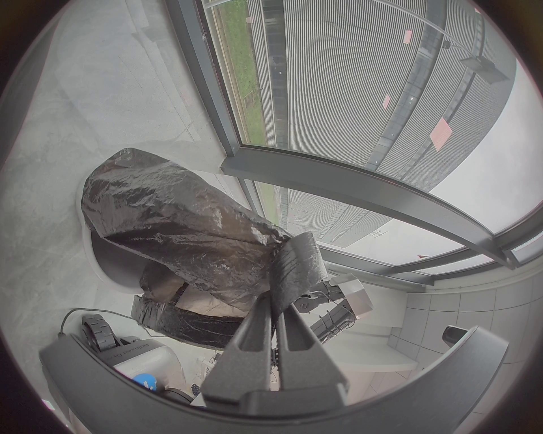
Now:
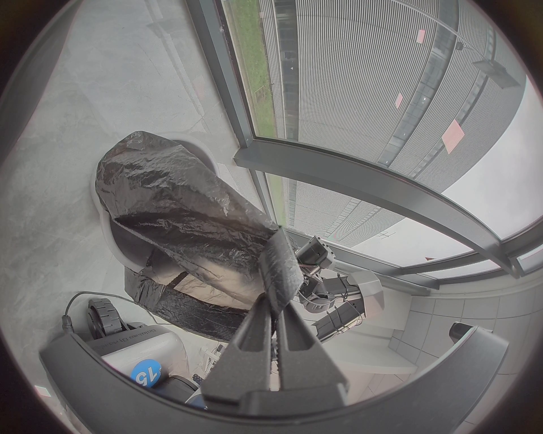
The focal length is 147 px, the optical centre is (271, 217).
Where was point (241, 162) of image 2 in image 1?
[228, 171]
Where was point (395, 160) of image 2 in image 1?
[383, 160]
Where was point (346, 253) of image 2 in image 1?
[338, 255]
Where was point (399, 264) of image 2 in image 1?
[392, 262]
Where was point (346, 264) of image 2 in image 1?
[339, 266]
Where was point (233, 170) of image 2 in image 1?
[221, 178]
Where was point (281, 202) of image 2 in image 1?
[272, 207]
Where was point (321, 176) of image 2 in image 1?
[310, 182]
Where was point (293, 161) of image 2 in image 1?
[281, 167]
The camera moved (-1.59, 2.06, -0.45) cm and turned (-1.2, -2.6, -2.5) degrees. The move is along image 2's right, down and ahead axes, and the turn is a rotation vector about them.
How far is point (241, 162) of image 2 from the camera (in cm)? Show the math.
Match in image 1: (228, 171)
Lens distortion: small
With the camera's turn undone = (228, 171) rotated by (1.2, 2.6, 2.5) degrees = (237, 166)
Disparity in x = 237 - 241 = -4 px, too small to triangulate
Depth by eye ~ 69.8 cm
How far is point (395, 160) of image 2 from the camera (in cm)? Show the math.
Match in image 1: (383, 160)
Lens distortion: too large to triangulate
Depth by eye ~ 49.4 cm
